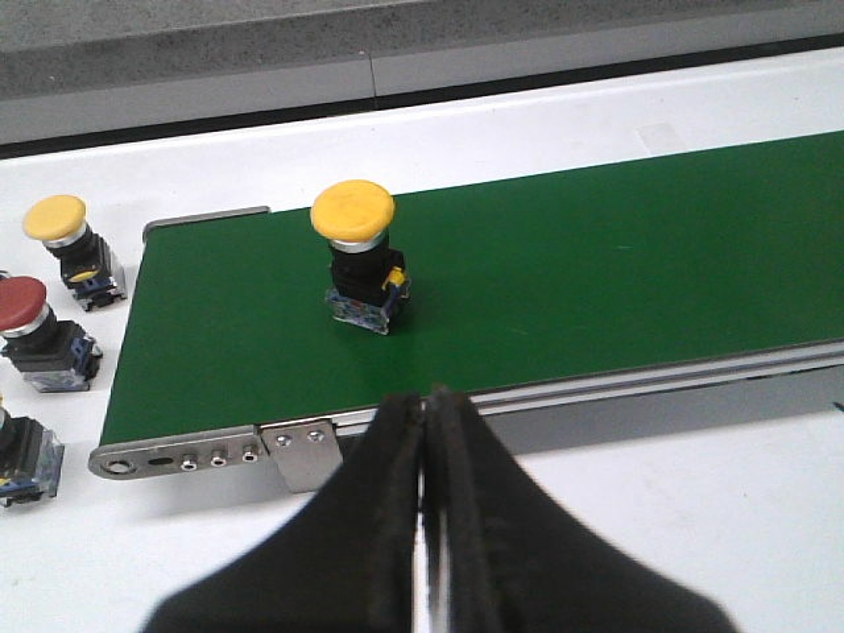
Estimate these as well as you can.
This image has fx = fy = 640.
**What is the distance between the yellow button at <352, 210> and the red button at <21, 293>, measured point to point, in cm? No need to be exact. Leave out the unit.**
21

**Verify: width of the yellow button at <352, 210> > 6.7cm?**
No.

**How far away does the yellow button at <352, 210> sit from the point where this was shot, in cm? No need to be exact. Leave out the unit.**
29

